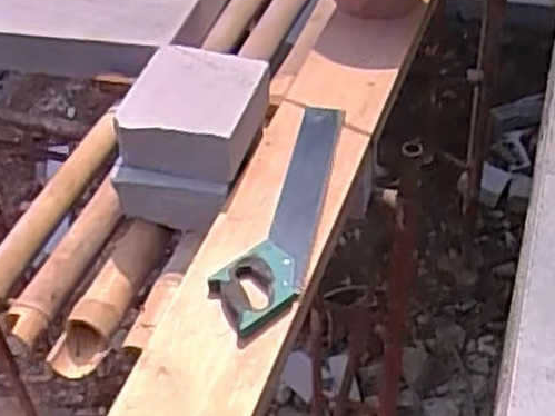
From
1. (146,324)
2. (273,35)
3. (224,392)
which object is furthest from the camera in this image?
(273,35)

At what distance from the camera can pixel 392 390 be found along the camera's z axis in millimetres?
2834

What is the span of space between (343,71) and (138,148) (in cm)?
40.7

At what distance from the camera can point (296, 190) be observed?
1.362 metres

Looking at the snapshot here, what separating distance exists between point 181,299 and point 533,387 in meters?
0.777

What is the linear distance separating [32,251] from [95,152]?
0.203m

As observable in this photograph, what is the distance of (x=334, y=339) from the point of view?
2952 mm

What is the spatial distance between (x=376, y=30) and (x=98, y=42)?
526mm

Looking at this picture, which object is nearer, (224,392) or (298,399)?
(224,392)

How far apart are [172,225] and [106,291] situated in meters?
0.147

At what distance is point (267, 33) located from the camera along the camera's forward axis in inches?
81.19

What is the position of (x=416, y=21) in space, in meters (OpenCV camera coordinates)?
(0.271, -0.362, 1.687)

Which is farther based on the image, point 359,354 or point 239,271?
point 359,354

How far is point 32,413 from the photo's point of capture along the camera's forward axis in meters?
2.773

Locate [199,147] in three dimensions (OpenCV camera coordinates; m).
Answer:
(-0.117, -0.091, 1.304)

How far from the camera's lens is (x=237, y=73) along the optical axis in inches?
53.86

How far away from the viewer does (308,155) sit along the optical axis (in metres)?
1.421

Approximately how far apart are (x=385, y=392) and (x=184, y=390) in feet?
6.029

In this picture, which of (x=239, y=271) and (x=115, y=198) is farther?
(x=115, y=198)

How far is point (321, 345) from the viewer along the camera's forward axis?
2.957m

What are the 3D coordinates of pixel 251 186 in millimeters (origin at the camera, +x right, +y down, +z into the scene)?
(-40, -34, 1342)

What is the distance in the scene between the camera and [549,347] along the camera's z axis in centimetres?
49.2

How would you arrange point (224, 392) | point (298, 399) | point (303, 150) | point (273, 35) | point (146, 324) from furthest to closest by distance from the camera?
point (298, 399)
point (273, 35)
point (303, 150)
point (146, 324)
point (224, 392)
